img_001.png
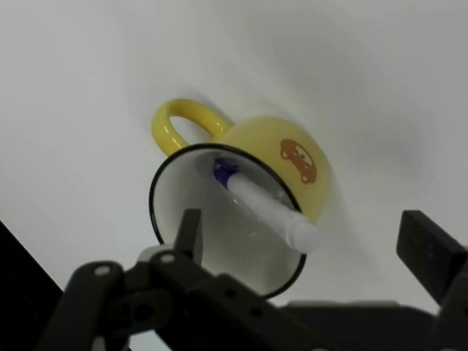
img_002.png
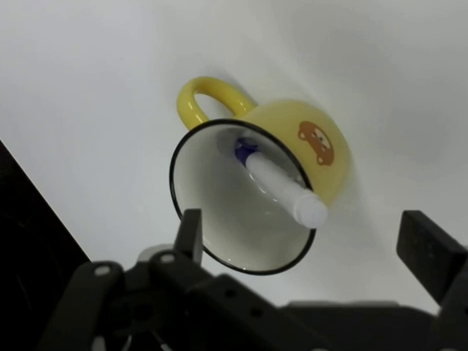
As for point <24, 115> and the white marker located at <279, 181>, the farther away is point <24, 115>.
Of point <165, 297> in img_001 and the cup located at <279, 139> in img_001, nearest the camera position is point <165, 297> in img_001.
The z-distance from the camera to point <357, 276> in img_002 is 11.3 in.
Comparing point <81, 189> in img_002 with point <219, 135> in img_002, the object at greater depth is point <81, 189> in img_002.
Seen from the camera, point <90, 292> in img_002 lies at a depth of 3.8 in.
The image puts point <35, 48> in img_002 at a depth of 15.4 in.
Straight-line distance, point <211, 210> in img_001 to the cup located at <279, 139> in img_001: 3.0 in.
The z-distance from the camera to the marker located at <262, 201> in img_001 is 7.3 in.
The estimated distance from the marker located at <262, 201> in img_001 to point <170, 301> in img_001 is 3.4 in.
